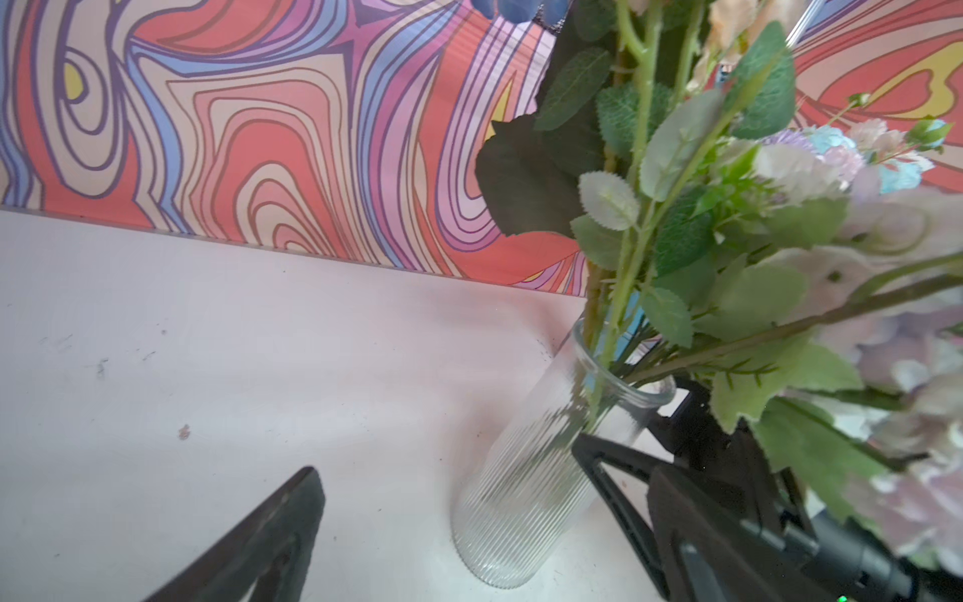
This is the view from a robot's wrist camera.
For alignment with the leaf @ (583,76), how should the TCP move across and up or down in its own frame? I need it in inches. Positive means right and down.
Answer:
2, -4
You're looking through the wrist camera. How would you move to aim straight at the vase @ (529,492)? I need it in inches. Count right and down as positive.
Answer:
1, 5
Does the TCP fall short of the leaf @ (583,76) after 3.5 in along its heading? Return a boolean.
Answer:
true
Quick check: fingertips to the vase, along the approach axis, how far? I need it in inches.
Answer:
4
